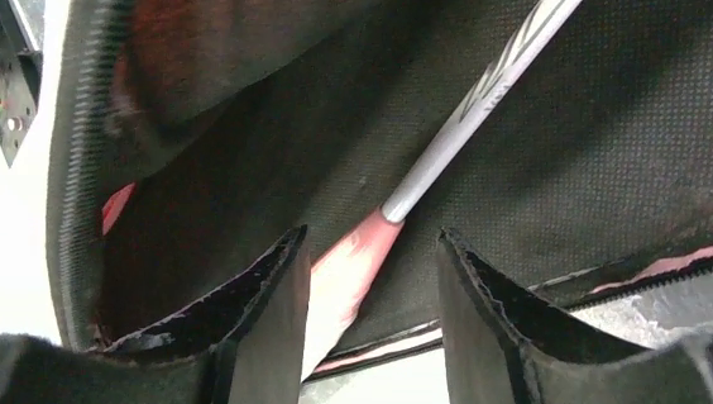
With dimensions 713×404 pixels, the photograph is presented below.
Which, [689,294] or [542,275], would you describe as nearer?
[689,294]

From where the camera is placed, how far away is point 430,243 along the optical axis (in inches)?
7.30

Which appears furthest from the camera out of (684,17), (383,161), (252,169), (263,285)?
(252,169)

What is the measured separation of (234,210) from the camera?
0.810 feet

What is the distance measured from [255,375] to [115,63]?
0.164 feet

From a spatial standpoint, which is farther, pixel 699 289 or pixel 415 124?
pixel 415 124

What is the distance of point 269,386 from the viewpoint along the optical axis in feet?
0.289

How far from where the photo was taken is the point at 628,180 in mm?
139

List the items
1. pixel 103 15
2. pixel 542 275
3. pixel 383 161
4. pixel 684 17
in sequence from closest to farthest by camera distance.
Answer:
pixel 103 15
pixel 684 17
pixel 542 275
pixel 383 161

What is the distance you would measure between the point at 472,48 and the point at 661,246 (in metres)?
0.075

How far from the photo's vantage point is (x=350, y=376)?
0.737ft

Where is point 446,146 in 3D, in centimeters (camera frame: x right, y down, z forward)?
(2.8, -1.7, 16.9)

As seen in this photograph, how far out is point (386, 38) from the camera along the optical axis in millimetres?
175

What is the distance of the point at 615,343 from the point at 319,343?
0.486 feet

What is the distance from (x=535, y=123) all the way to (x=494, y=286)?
70 millimetres

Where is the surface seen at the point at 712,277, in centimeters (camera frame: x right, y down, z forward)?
(8.7, 1.9, 13.0)

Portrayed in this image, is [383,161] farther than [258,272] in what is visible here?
Yes

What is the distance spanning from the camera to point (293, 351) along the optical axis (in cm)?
10.6

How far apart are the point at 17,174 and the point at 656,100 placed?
452mm

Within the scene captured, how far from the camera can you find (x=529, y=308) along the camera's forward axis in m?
0.090

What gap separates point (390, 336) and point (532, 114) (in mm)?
99

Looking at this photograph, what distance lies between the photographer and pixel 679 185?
5.15 inches

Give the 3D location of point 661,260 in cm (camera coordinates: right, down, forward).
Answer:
(7.8, 1.5, 13.7)
